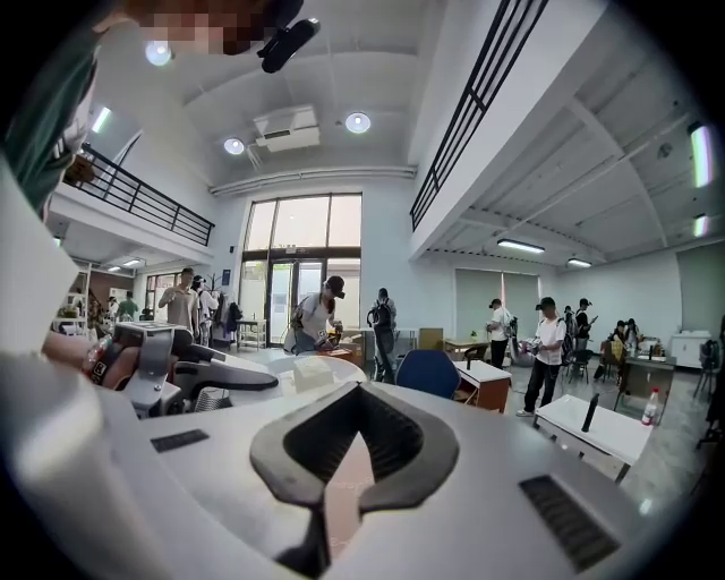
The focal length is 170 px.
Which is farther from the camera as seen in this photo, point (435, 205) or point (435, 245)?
point (435, 245)

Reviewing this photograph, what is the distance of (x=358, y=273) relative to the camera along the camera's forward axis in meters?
4.21

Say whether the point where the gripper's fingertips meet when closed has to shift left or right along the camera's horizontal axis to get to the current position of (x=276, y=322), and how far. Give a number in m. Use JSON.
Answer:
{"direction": "left", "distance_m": 2.240}

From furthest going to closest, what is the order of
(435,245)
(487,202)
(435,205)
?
(435,245)
(435,205)
(487,202)

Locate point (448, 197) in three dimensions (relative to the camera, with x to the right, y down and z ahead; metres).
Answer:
(1.041, -1.237, 1.826)

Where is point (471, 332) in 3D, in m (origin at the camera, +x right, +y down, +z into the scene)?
(2.606, 0.841, 3.712)

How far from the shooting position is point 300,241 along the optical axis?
4.28 m

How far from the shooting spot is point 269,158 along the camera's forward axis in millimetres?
3797

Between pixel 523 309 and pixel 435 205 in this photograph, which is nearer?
pixel 435 205

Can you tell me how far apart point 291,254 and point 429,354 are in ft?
13.55

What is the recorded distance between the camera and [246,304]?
4.15m

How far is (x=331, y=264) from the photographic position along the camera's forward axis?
4.25 metres

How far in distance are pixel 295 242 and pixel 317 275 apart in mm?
1115

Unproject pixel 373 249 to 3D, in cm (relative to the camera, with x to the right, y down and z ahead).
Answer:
(22.6, -113.5, 398.6)

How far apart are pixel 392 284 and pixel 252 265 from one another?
3.79 m

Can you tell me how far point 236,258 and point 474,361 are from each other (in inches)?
216.93

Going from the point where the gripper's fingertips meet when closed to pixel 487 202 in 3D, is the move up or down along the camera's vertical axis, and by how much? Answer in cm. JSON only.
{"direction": "up", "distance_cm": 132.5}

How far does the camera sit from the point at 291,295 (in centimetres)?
418.4

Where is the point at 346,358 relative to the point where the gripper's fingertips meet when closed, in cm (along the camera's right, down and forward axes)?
(-14.3, 46.6, 130.7)

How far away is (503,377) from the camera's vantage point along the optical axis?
4.137 feet

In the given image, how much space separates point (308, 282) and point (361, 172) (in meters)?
3.11

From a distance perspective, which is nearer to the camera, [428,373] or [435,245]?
[428,373]

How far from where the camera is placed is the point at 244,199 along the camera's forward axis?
4052mm

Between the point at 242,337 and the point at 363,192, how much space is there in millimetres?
4951

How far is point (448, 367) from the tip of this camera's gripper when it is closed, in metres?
1.21

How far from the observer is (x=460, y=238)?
3.02m

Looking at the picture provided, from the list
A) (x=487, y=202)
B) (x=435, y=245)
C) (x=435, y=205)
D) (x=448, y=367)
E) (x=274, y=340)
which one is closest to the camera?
(x=448, y=367)
